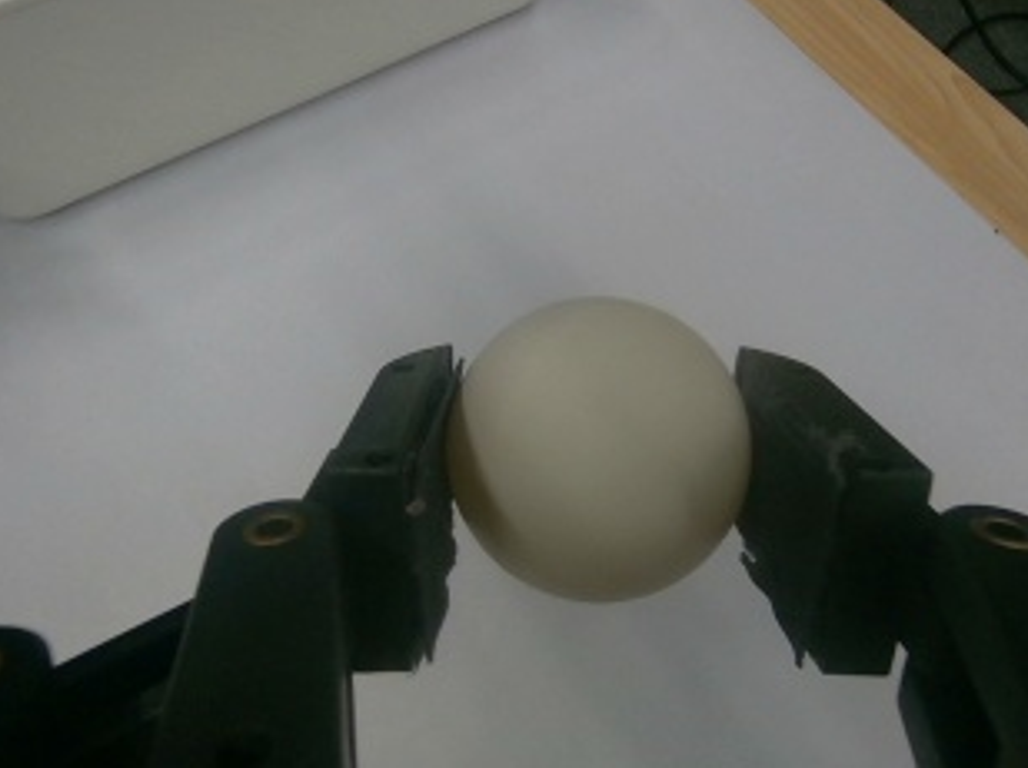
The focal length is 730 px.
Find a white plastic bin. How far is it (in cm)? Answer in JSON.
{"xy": [54, 78], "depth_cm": 23.4}
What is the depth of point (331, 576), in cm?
6.4
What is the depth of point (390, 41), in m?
0.314
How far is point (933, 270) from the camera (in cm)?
32.4
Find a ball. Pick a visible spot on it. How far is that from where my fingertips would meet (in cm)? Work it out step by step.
Where the fingertips would meet: pixel (578, 410), depth: about 11.2 cm
Ball: pixel (597, 447), depth: about 8.4 cm
Forward = object depth - fingertip depth = 8.4 - 11.2 = -2.8 cm
Right of the fingertips: about 0.0 cm
Down from the fingertips: about 0.3 cm
Distance = sqrt(forward^2 + right^2 + down^2) = sqrt((-2.8)^2 + 0.0^2 + 0.3^2) = 2.8 cm
